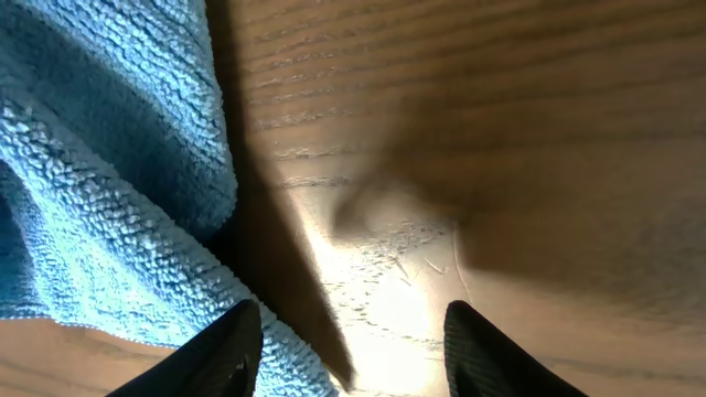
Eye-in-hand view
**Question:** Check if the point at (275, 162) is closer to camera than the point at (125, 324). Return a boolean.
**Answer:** True

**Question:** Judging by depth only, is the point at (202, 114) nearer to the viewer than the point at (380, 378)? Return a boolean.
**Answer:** True

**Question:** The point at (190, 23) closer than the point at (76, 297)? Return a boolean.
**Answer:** True

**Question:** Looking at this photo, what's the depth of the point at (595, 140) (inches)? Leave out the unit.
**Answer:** 3.6

